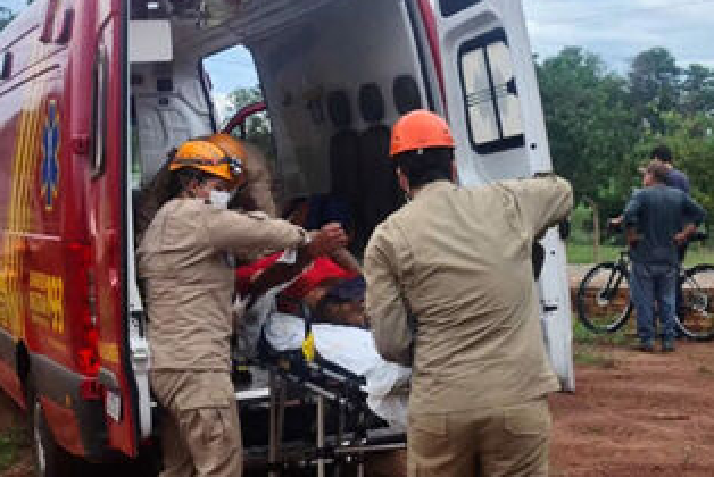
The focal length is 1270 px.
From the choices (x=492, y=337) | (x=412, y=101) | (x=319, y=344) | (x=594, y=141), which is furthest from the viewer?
(x=594, y=141)

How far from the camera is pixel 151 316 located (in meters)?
4.82

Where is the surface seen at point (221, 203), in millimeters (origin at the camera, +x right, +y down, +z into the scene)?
(-536, -139, 5057)

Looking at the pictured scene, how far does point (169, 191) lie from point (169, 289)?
52 centimetres

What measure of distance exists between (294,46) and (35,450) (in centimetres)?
276

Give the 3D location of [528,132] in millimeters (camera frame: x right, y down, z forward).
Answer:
(663, -408, 4899)

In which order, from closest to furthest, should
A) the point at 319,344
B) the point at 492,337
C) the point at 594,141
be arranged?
the point at 492,337 → the point at 319,344 → the point at 594,141

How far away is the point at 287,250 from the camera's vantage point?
5.06 meters

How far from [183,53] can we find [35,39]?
1.91m

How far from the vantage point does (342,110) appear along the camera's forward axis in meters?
7.23

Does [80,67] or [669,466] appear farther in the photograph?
[669,466]

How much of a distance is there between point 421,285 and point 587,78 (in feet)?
118

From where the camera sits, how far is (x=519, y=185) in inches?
163

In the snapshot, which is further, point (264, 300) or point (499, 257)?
point (264, 300)

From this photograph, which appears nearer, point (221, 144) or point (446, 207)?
point (446, 207)

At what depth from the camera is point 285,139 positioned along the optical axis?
817 centimetres

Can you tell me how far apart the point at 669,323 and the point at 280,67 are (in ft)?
16.0

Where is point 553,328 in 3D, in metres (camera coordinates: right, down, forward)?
(0.78, 0.36, 5.02)

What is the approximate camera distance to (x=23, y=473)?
7.02 meters

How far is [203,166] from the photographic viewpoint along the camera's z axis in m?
4.85

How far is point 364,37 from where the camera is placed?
657 cm

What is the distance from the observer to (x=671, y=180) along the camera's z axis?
1135 centimetres

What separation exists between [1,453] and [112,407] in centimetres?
283
